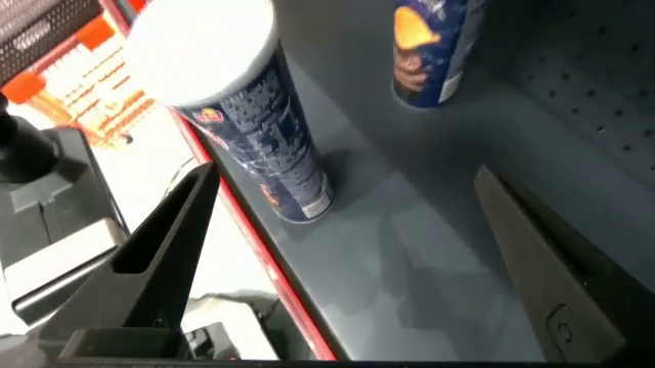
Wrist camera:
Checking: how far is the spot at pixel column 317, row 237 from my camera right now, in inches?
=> 12.9 inches
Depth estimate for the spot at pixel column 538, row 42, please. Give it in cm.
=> 30.5 centimeters
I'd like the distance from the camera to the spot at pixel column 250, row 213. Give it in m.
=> 0.350 meters
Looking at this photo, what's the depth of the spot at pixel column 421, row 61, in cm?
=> 29.2 centimeters
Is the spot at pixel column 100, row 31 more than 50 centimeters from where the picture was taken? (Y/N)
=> Y
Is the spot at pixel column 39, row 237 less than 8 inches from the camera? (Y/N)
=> N
